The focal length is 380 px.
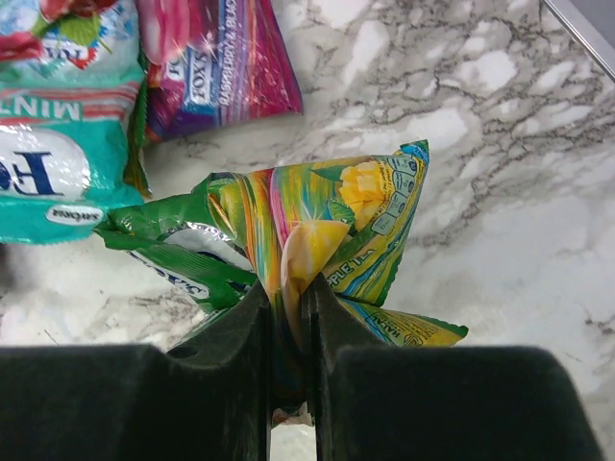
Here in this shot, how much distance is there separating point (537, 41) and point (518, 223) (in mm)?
101

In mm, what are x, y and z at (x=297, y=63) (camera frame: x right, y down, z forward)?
(-7, -100, 224)

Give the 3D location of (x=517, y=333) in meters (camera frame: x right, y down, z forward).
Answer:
(0.112, 0.055, 0.202)

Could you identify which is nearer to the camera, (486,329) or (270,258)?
(270,258)

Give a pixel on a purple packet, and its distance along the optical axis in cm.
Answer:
[217,62], 19.6 cm

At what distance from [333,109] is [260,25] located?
2.32 inches

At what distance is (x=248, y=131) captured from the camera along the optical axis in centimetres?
22.7

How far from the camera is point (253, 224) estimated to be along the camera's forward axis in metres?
0.125

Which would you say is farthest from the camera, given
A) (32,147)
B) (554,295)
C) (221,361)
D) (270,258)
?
(554,295)

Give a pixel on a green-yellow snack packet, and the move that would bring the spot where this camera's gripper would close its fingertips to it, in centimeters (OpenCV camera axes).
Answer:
(332, 217), offset (1.4, -2.3, -2.5)

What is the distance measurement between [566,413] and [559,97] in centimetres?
22.5

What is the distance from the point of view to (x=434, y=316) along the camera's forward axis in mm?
209

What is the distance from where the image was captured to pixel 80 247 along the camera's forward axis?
0.790 ft

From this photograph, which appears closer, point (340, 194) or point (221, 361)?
point (221, 361)

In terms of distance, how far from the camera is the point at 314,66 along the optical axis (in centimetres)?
22.3

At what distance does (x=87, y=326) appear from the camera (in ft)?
0.782

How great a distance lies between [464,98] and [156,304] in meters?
0.218

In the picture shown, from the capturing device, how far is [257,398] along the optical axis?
8.2 centimetres

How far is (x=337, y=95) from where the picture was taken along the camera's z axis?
0.723ft
